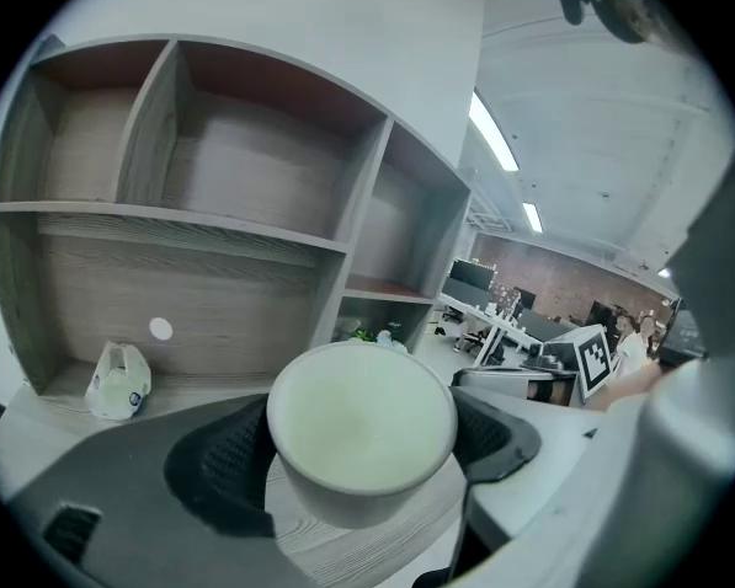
### How far away from the viewer does the surface at (305, 190) sit?
31.3 cm

### How far does the surface at (307, 431) lie from the point of view of this shot?
7.8 cm

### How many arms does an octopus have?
An octopus has eight arms.

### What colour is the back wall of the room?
Reddish brown

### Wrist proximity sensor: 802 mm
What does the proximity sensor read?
The wrist proximity sensor reads 802 mm.

### Judging by depth only, is the white cup near (362, 425) nearer to the viewer than the surface at (493, 193)?
yes

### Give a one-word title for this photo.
Grasp

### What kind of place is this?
It looks like an open office or lab with desks and a wooden shelf unit.

